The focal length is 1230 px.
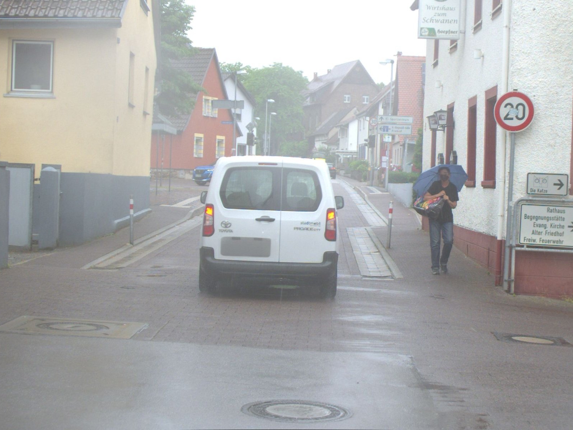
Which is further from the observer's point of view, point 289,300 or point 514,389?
point 289,300

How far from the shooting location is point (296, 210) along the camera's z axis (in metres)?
15.0

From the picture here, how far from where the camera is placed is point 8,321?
1235 centimetres

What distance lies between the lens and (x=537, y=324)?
7.47m

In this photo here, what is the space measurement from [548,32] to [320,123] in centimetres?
744

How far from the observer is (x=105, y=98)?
25971 millimetres

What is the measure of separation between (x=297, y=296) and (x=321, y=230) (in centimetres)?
102

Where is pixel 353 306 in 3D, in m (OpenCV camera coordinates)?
(0.83, 1.12, 15.26)

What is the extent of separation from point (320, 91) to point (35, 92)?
1246 cm

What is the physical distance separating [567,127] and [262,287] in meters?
7.94

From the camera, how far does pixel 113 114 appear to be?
1023 inches

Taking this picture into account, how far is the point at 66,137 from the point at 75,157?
460 millimetres

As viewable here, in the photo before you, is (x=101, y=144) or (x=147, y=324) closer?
(x=147, y=324)

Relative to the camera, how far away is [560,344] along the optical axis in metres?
7.36

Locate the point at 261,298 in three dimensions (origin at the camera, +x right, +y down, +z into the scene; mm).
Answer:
(-313, 1049, 15491)

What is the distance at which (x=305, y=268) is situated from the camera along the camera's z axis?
49.4 ft

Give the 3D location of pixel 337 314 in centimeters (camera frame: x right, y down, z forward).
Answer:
(60, 115, 1432)

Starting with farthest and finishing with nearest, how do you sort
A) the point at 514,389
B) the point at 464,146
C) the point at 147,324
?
the point at 464,146 → the point at 147,324 → the point at 514,389

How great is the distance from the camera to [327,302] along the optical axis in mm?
15564

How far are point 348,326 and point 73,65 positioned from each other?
1422 cm

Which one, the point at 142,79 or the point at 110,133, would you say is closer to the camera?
the point at 110,133

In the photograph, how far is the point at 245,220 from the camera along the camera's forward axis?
49.2 ft

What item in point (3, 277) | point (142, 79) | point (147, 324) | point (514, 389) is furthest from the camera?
point (142, 79)
